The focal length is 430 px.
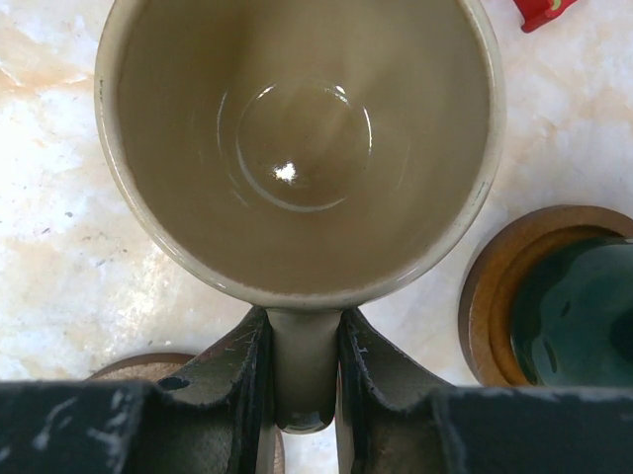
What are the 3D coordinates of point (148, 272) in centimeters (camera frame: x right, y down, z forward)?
(-7.4, 1.6, 19.0)

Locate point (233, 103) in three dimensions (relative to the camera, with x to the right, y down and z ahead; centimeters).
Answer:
(-2.6, -4.2, 13.4)

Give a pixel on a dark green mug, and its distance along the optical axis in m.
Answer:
(612, 306), 0.147 m

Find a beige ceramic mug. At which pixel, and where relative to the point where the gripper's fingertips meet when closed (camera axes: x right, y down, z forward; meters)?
[301,148], offset (-0.002, -0.051, -0.004)

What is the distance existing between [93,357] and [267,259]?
0.129 metres

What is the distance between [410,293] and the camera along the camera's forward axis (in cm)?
20.5

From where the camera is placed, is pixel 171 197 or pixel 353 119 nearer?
pixel 171 197

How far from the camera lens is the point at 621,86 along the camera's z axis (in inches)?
8.07

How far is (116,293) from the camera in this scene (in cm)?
18.9

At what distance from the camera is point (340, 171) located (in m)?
0.146

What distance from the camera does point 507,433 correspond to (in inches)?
1.23

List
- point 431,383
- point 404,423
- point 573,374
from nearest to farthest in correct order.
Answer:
point 404,423
point 431,383
point 573,374

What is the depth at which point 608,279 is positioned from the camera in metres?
0.156

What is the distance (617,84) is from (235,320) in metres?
0.215

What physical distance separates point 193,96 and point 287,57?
0.034 meters

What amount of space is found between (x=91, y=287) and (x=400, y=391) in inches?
6.49

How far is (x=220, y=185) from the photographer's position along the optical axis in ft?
0.422

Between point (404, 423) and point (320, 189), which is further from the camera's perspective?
point (320, 189)

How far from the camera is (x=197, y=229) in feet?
0.337
